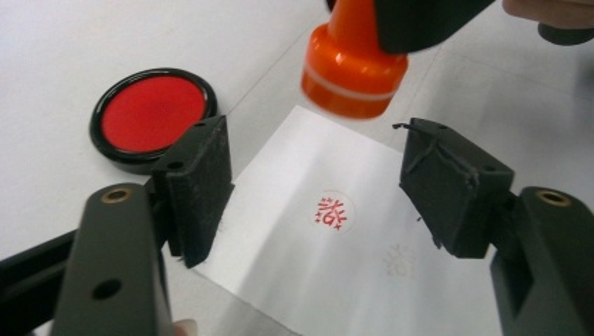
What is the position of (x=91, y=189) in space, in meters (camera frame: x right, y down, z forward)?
(-0.106, 0.011, 0.156)

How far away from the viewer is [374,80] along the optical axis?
7.2 centimetres

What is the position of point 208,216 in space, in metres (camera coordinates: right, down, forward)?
(-0.024, 0.013, 0.081)

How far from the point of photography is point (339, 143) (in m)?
0.172

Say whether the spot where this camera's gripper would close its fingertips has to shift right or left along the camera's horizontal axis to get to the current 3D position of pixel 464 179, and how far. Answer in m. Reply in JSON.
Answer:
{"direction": "right", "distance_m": 0.036}

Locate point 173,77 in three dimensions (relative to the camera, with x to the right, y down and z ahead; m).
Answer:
(-0.075, -0.054, 0.182)

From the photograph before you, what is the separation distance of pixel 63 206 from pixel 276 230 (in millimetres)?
107

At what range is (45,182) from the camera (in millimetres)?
158

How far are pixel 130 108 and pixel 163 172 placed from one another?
0.393 ft

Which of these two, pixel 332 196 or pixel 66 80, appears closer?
pixel 332 196

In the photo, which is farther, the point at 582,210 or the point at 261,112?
the point at 261,112

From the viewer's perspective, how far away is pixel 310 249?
140mm

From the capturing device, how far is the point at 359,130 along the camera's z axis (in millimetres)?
177

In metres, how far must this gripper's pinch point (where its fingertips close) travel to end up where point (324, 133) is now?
0.071

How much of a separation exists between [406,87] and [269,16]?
121 mm

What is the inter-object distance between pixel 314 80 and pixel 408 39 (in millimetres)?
24

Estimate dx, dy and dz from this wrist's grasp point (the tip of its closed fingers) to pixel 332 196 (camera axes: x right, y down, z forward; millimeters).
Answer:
(13, 19, 47)

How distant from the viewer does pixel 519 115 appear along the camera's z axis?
0.185 metres

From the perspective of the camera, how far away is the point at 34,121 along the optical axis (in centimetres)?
17.9

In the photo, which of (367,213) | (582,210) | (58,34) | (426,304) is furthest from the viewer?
(58,34)

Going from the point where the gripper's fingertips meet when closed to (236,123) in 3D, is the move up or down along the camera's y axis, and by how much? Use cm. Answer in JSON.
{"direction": "up", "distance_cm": 2.2}

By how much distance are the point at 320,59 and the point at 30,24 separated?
272 mm

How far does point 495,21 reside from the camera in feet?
0.778

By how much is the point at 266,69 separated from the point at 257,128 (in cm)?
5.1

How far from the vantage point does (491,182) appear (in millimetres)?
70

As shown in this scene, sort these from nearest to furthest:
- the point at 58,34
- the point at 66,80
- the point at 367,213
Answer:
the point at 367,213, the point at 66,80, the point at 58,34
